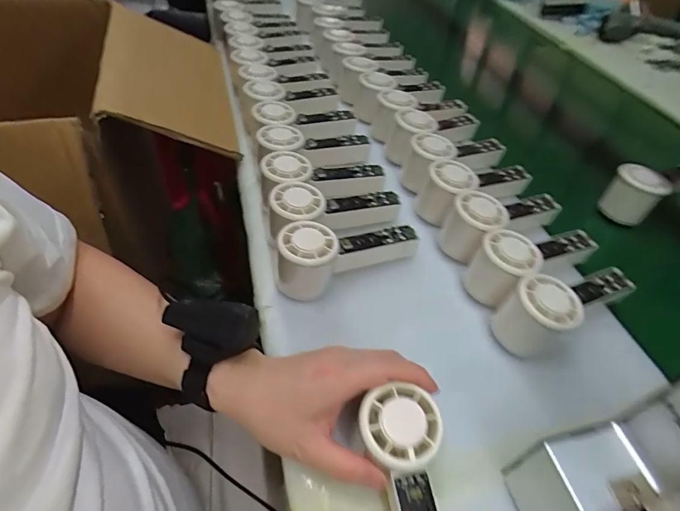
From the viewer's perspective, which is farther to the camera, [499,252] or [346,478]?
[499,252]

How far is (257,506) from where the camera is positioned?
0.43 metres

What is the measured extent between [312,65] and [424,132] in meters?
0.27

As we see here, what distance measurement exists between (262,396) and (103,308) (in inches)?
6.62

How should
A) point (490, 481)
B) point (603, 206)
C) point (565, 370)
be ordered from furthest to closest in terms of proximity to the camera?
point (603, 206) → point (565, 370) → point (490, 481)

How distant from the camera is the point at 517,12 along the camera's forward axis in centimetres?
103.3

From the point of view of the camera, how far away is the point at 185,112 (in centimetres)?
67.1

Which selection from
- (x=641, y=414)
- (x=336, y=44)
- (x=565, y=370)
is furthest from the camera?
(x=336, y=44)

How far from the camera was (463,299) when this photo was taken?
1.394ft

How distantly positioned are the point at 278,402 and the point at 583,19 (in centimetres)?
121.0

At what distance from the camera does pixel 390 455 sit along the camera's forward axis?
26.8 cm

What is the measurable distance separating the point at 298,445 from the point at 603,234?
805mm

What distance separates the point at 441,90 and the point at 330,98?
178 mm

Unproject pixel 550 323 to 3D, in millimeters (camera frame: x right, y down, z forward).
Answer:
(172, 56, 343)

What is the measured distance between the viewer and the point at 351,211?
454 millimetres

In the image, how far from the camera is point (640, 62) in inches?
36.00

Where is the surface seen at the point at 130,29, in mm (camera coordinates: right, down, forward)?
(-339, -365, 680)

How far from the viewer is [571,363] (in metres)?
0.36

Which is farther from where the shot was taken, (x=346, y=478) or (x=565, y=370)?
(x=565, y=370)

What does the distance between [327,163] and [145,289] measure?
268 mm

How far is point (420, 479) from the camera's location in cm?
27.5

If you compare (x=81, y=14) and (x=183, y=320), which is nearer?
(x=183, y=320)

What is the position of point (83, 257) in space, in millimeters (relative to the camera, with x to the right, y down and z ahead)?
(-241, 1, 395)
